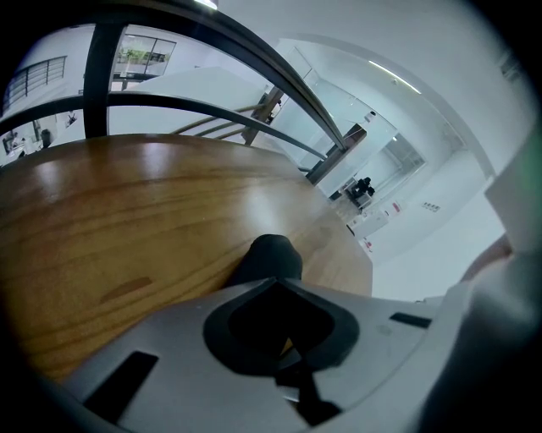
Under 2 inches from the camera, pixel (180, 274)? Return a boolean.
False
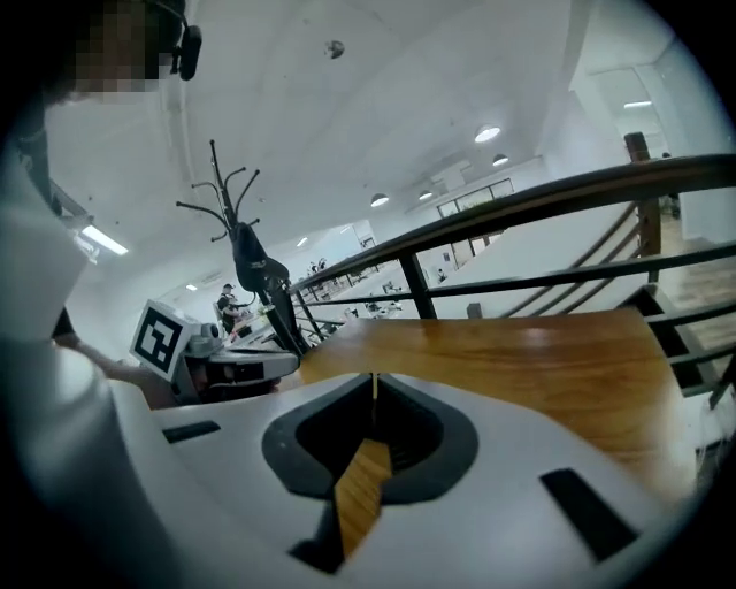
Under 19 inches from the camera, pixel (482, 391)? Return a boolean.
True
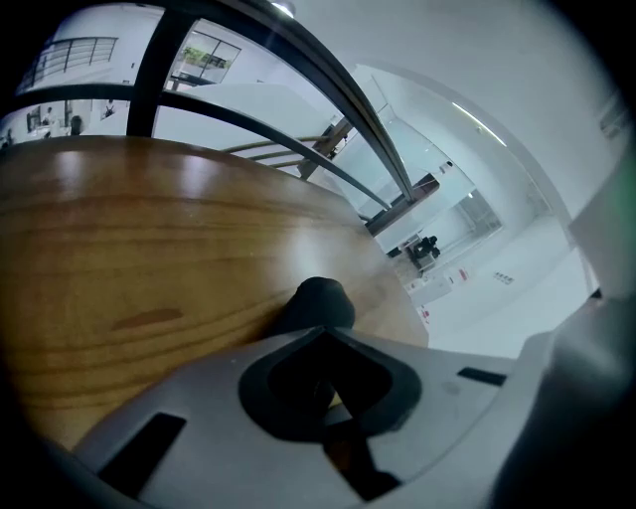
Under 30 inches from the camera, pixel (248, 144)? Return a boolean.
False
